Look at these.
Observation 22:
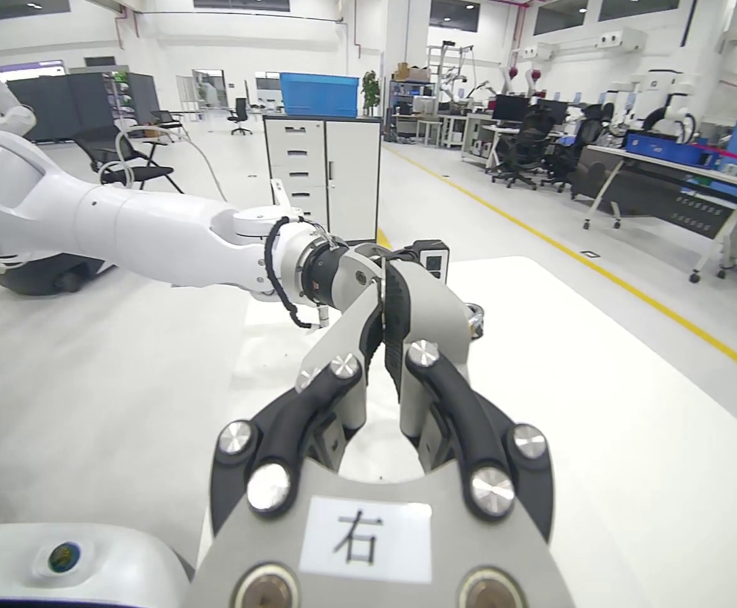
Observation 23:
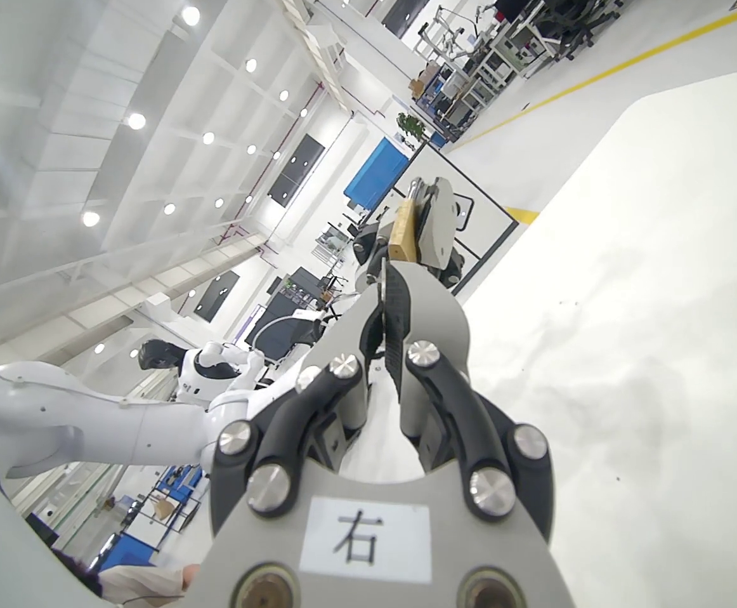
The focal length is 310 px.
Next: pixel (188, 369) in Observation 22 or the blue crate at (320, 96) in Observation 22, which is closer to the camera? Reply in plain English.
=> Measured from the camera, the closer of pixel (188, 369) in Observation 22 and the blue crate at (320, 96) in Observation 22 is pixel (188, 369) in Observation 22.
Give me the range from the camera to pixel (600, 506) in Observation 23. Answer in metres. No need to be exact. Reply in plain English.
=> The range from the camera to pixel (600, 506) in Observation 23 is 0.2 m.
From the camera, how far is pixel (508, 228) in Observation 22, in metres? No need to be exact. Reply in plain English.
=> Pixel (508, 228) in Observation 22 appears at a camera distance of 2.7 m.
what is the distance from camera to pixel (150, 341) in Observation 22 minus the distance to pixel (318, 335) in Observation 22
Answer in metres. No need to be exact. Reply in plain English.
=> The depth gap between pixel (318, 335) in Observation 22 and the farther pixel (150, 341) in Observation 22 is 1.0 m.
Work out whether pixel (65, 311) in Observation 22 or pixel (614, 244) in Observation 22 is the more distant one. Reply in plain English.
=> Of pixel (65, 311) in Observation 22 and pixel (614, 244) in Observation 22, the more remote from the camera is pixel (614, 244) in Observation 22.
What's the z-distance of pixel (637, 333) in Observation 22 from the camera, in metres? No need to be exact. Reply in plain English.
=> The scene depth at pixel (637, 333) in Observation 22 is 1.5 m.
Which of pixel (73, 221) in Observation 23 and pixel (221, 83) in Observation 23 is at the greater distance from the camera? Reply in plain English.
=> Between pixel (73, 221) in Observation 23 and pixel (221, 83) in Observation 23, the one lying at greater depth is pixel (221, 83) in Observation 23.
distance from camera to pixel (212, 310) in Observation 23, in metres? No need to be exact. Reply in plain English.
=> Relative to the camera, pixel (212, 310) in Observation 23 sits at a depth of 6.2 m.
